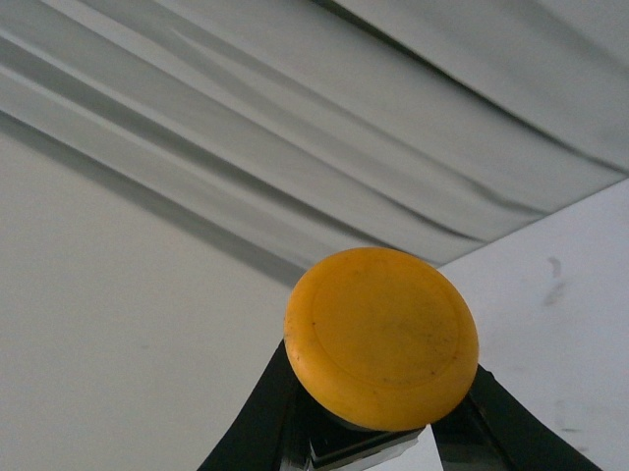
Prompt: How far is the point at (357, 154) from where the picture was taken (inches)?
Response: That's 20.1 inches.

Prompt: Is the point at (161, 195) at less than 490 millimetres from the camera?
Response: No

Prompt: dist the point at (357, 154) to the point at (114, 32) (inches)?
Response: 13.0 inches or so.

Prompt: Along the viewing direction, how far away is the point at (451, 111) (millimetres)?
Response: It's about 403 millimetres away.

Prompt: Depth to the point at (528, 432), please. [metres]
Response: Its depth is about 0.065 metres.

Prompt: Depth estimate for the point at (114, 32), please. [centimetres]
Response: About 46.8 centimetres.

